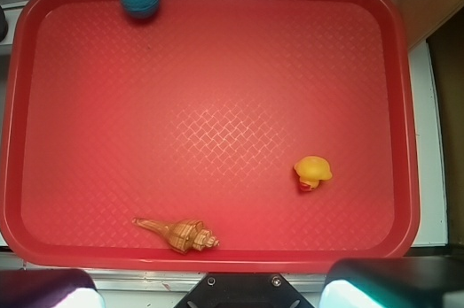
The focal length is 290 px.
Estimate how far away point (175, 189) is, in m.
0.286
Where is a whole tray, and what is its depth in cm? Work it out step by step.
Position in the image: (208, 261)
Edges: (3, 122), (413, 126)
Apparent size = √((413 − 3)² + (126 − 122)²) = 410 px
Actual size ≈ 40.9 cm
Distance from the camera = focal length × actual size / apparent size = 290 × 40.9 / 410 = 28.9 cm
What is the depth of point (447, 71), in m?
0.273
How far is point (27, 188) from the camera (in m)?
0.294
